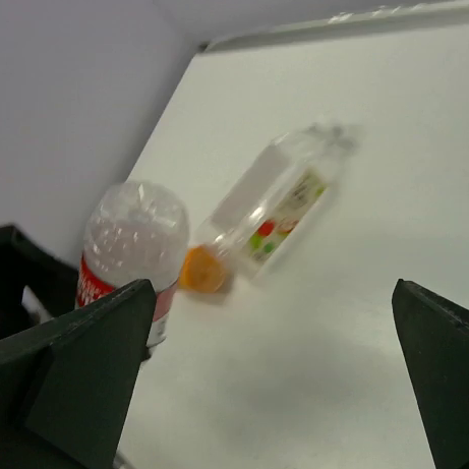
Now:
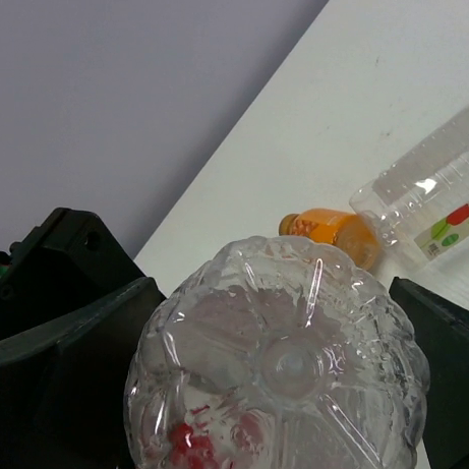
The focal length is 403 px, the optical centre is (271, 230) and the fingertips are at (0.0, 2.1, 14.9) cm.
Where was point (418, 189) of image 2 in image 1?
[235, 216]
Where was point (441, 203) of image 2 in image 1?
[250, 222]
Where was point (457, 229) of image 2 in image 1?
[269, 238]
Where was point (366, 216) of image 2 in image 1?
[207, 245]
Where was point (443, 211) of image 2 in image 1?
[253, 227]
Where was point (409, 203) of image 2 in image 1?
[231, 227]
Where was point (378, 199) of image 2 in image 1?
[213, 230]
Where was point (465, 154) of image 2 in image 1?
[261, 186]
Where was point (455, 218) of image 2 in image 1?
[264, 230]
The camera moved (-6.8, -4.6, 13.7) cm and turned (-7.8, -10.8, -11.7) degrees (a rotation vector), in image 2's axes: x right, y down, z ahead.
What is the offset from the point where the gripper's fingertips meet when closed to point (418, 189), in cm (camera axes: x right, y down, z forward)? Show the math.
In image 1: (235, 216)
Lens distortion: small
Corrected for the turn = (235, 216) rotated by (7.8, 10.8, 11.7) degrees = (320, 161)
Disparity in x = 320 − 418 = -98 px
Pixels from centre = 320 − 271 = 49 px
Depth = (focal length × move right − pixels from centre × move ahead) ÷ disparity = (403 × (-6.8) − 49 × 13.7) ÷ (-98) = (-2740.4 − 671.3) ÷ (-98) = -3411.7 ÷ (-98) = 34.8 cm
Right of the camera = (x − centre x) × depth ÷ focal length = (418 − 271) × 34.8 ÷ 403 = 12.7 cm
Down from the camera = (y − centre y) × depth ÷ focal length = (189 − 230) × 34.8 ÷ 403 = -3.5 cm
From the fingertips = (right, down, depth) − fingertips = (12.7, -3.5, 34.8) − (0.0, 2.1, 14.9) = (12.7, -5.6, 19.9) cm
Between the fingers? no
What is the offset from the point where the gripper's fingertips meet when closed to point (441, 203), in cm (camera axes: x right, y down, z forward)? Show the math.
In image 1: (250, 222)
Lens distortion: small
Corrected for the turn = (250, 222) rotated by (7.8, 10.8, 11.7) degrees = (334, 170)
Disparity in x = 334 − 441 = -107 px
Pixels from centre = 334 − 271 = 63 px
Depth = (focal length × move right − pixels from centre × move ahead) ÷ disparity = (403 × (-6.8) − 63 × 13.7) ÷ (-107) = (-2740.4 − 863.1) ÷ (-107) = -3603.5 ÷ (-107) = 33.7 cm
Right of the camera = (x − centre x) × depth ÷ focal length = (441 − 271) × 33.7 ÷ 403 = 14.2 cm
Down from the camera = (y − centre y) × depth ÷ focal length = (203 − 230) × 33.7 ÷ 403 = -2.3 cm
From the fingertips = (right, down, depth) − fingertips = (14.2, -2.3, 33.7) − (0.0, 2.1, 14.9) = (14.2, -4.4, 18.8) cm
Between the fingers? no
